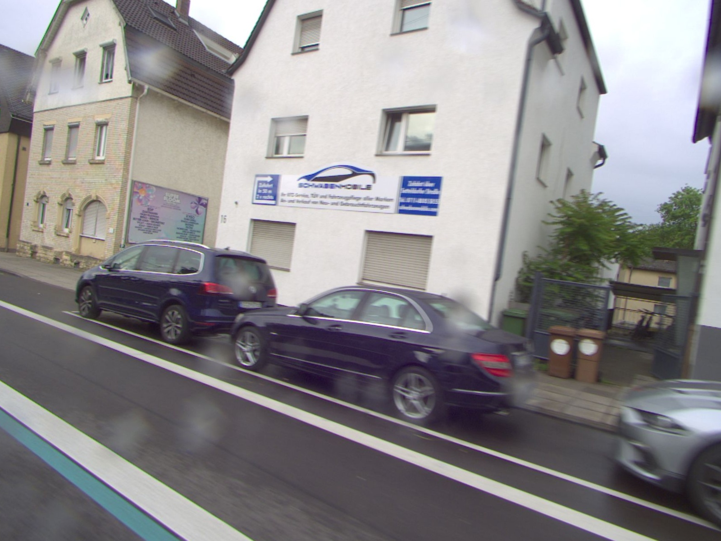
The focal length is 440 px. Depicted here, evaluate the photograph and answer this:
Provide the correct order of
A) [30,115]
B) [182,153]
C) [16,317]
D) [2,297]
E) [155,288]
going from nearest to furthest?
[155,288] < [16,317] < [2,297] < [182,153] < [30,115]

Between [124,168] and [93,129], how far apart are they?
11.4 ft

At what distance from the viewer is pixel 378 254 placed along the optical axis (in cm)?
1126

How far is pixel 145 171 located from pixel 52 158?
7.21 metres

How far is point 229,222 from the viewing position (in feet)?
47.8

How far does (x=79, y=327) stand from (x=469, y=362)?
23.5ft

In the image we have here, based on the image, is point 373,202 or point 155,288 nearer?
point 155,288

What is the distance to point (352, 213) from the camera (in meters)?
11.7

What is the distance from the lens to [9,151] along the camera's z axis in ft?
87.8

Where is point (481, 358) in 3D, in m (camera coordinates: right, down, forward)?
(1.28, 0.89, 4.63)

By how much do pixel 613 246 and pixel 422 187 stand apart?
5680mm

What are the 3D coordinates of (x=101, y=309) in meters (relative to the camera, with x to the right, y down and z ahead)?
(-5.12, 0.74, 9.00)

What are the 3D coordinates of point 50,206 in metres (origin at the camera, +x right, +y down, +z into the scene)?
(-15.36, -3.04, 22.81)

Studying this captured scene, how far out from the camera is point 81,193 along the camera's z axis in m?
20.9

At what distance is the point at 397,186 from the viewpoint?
10.9 meters

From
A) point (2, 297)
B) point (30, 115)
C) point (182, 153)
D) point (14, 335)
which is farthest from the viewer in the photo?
point (30, 115)

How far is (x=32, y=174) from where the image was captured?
24.4m

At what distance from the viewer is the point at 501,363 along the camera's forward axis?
4.64m

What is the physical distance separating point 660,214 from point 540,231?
59.8m

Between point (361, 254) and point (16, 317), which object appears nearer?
point (16, 317)

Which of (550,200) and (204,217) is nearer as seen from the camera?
(550,200)

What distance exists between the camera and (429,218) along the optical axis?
10.3 meters

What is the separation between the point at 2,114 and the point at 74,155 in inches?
387
